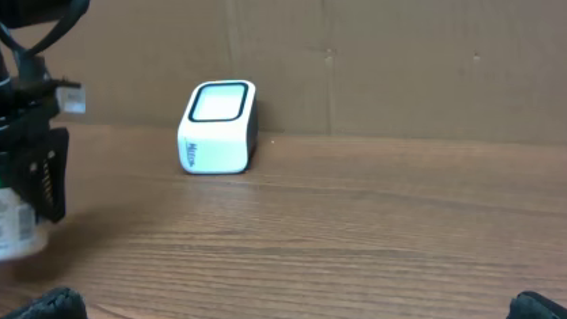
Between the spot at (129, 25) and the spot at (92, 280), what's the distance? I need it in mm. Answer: ~442mm
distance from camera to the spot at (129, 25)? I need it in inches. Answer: ~27.6in
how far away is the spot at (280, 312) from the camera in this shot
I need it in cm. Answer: ~35.1cm
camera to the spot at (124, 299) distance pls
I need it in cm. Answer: ~38.1cm
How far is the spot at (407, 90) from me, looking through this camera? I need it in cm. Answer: ~59.9cm
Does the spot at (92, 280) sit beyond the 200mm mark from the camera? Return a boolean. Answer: True
